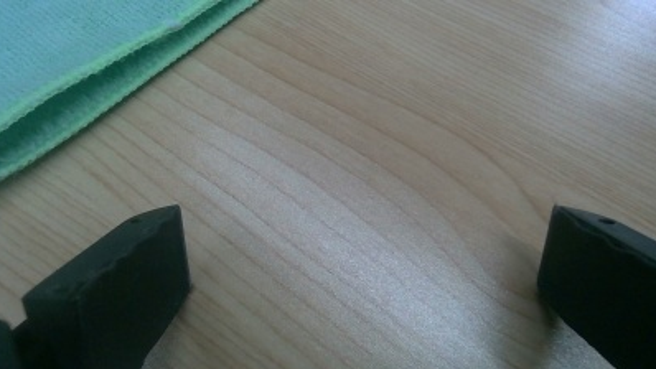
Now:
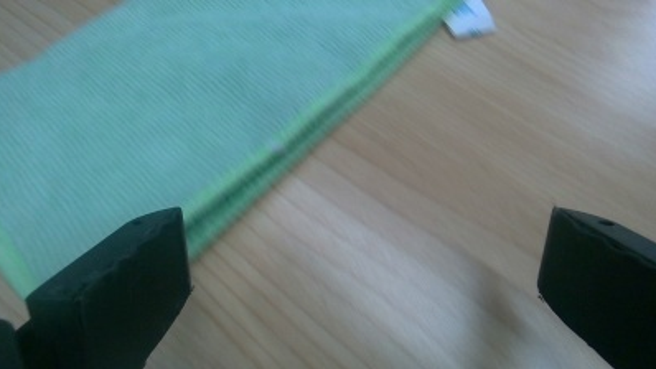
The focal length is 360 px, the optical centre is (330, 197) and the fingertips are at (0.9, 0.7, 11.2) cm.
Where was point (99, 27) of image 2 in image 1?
out of view
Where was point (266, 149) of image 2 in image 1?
[162, 26]
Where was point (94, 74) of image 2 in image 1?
out of view
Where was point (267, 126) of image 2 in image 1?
[165, 8]
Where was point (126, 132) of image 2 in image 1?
[15, 15]
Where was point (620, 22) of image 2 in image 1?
out of view
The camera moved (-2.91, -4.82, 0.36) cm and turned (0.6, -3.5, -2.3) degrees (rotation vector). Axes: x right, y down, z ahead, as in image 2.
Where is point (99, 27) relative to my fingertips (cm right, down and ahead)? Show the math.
In image 1: out of view, so can't triangulate
Estimated depth ≈ 17.2 cm
Right of the camera ≈ -11.2 cm
Down from the camera ≈ -8.2 cm
From the fingertips = (right, down, depth) − fingertips = (-11.2, -8.2, 17.2) − (0.9, 0.7, 11.2) = (-12.1, -8.9, 6.0) cm
Would the fingertips close on that exact spot? no
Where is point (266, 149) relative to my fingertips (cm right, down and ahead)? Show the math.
In image 1: (162, 26)
Lens distortion: small
Without the rotation = (162, 26) rotated by (-0.6, 3.5, 2.3) degrees = (195, 29)
Disparity in y = 29 − 149 = -120 px
Pixels from centre = 29 − 197 = -168 px
Depth = (focal length × move down − pixels from centre × move ahead) ÷ disparity = (360 × (-4.82) − (-168) × 0.36) ÷ (-120) = (-1735.2 − (-60.48)) ÷ (-120) = -1674.72 ÷ (-120) = 14.0 cm
Right of the camera = (x − centre x) × depth ÷ focal length = (266 − 330) × 14.0 ÷ 360 = -2.5 cm
Down from the camera = (y − centre y) × depth ÷ focal length = (149 − 197) × 14.0 ÷ 360 = -1.9 cm
From the fingertips = (right, down, depth) − fingertips = (-2.5, -1.9, 14.0) − (0.9, 0.7, 11.2) = (-3.4, -2.6, 2.8) cm
Would the fingertips close on that exact spot? no
